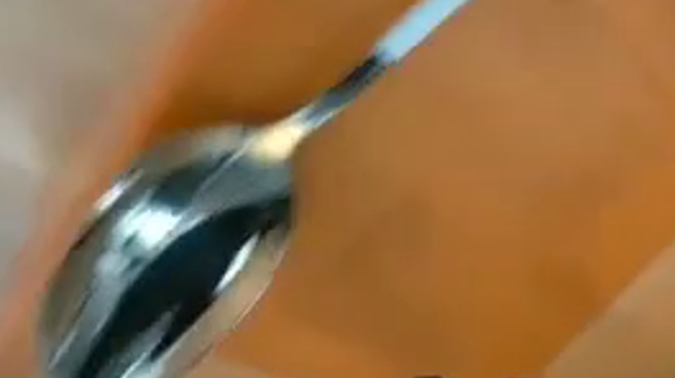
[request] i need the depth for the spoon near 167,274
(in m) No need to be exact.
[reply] 0.13 meters, roughly.
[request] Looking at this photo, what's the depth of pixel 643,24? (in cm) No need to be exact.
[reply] About 14 centimeters.
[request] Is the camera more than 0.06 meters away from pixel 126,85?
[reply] yes
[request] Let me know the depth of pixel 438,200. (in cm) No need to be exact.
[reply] About 16 centimeters.
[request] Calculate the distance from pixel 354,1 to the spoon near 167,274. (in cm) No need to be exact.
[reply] That's roughly 5 centimeters.
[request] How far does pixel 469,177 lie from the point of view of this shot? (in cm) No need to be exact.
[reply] It's about 15 centimeters away.
